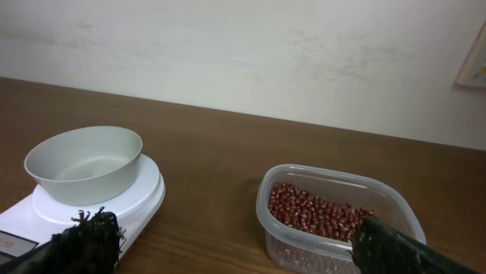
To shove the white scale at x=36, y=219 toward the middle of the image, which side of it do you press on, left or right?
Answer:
left
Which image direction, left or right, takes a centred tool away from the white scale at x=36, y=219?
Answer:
right
